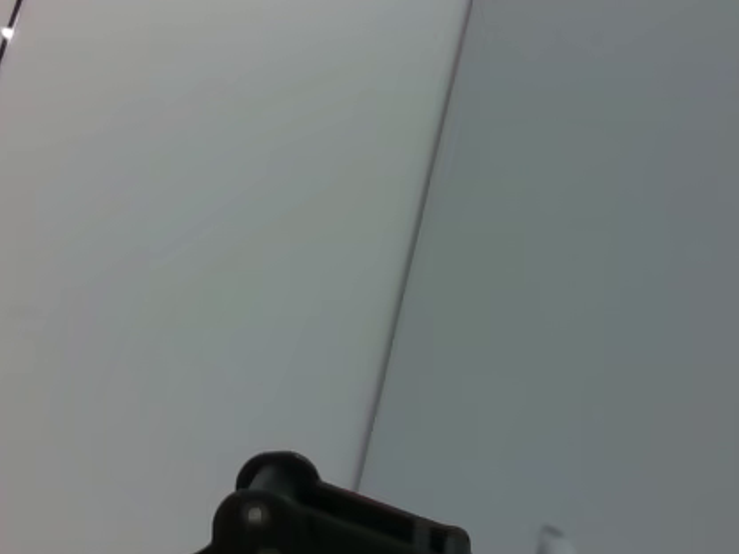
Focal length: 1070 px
- How far does the camera sit from point column 322, row 400?
A. 86.1 centimeters B. 8.5 centimeters C. 18.4 centimeters D. 39.8 centimeters
- A
- In this picture, how far from the camera is point column 556, row 405?
A. 301.6 centimeters B. 71.4 centimeters C. 619.7 centimeters D. 146.8 centimeters
- B
- Of point column 672, row 498 and point column 476, row 540, which sits deeper in the scene?
A. point column 672, row 498 B. point column 476, row 540
- B
